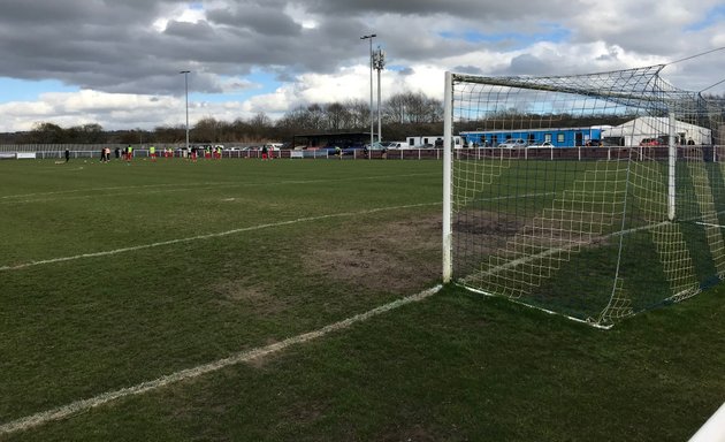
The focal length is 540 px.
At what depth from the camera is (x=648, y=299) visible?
5457mm

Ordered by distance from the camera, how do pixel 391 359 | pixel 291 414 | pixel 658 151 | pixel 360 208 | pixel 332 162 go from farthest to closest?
pixel 332 162, pixel 360 208, pixel 658 151, pixel 391 359, pixel 291 414

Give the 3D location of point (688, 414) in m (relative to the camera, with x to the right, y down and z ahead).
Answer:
(1.97, 1.17, 3.25)

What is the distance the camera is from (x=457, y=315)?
505 cm

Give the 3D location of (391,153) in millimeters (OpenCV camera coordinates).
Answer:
(2695, -6182, 49312)

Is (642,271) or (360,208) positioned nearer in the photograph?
(642,271)

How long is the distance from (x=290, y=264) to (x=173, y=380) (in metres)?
3.41

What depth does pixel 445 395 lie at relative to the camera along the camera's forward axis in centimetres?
354

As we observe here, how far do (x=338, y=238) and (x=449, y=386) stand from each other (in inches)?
210

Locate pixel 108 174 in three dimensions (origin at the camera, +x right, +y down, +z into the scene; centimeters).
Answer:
(-1377, -253, 2914)

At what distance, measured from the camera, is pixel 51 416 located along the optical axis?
3.32 m

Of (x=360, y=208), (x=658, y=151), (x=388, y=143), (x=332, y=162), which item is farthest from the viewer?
(x=388, y=143)

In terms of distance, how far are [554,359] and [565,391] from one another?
53 centimetres

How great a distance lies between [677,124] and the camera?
339 inches

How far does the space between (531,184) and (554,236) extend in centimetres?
1005

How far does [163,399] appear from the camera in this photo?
3523 millimetres

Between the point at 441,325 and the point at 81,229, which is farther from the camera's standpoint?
the point at 81,229

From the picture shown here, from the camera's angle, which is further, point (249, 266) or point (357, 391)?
point (249, 266)

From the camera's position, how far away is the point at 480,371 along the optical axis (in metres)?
3.87

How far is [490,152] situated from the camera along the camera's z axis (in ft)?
28.1

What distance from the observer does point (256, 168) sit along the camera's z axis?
33906mm

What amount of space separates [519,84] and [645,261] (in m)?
2.99

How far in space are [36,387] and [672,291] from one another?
5.92m
